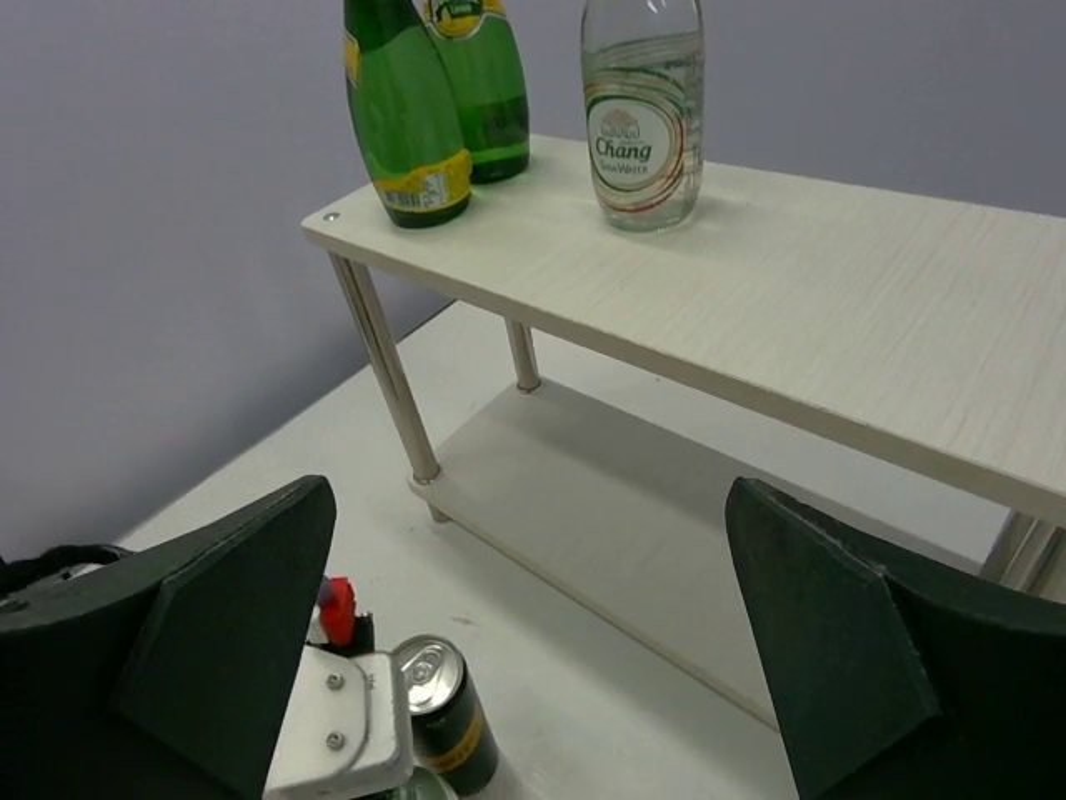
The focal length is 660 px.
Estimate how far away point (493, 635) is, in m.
0.590
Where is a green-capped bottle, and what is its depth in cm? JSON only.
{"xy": [402, 100], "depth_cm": 38.6}
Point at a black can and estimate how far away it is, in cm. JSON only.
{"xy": [457, 749], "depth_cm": 43.3}
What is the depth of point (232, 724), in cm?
10.1
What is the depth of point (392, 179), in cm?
41.4
